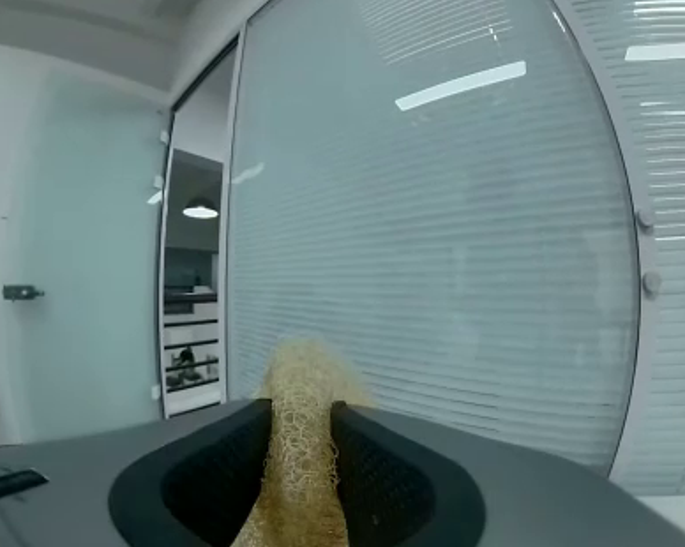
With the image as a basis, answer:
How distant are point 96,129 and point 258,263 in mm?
1522

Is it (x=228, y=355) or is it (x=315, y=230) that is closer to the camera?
(x=315, y=230)

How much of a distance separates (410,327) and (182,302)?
1.907m

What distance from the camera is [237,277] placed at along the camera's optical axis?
2.839 feet

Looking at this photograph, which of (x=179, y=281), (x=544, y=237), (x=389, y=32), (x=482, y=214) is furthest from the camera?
(x=179, y=281)

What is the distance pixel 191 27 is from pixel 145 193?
1513 millimetres

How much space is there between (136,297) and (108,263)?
272 mm

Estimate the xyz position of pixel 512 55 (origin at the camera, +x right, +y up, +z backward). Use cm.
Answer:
(34.2, 41.0, -38.6)

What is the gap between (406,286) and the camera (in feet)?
1.707

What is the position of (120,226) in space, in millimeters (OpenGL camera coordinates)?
(-1333, 281, -1271)

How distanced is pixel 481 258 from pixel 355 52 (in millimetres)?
623

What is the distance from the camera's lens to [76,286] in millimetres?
1056

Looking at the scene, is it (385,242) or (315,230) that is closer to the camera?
(385,242)

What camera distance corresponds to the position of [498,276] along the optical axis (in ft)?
1.393

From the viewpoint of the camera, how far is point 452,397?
457 millimetres

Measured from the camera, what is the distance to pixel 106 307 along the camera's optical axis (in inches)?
47.20

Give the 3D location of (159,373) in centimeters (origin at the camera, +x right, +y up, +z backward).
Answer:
(-118.2, -67.4, -144.9)

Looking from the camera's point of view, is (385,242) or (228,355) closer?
(385,242)

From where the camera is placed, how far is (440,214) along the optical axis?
485mm

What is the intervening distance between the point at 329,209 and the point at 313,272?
0.534ft

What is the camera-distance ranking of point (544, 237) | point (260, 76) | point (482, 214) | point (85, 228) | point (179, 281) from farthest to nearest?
point (179, 281) > point (85, 228) > point (260, 76) > point (482, 214) > point (544, 237)

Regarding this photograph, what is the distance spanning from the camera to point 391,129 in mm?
543

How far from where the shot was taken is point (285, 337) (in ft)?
2.349
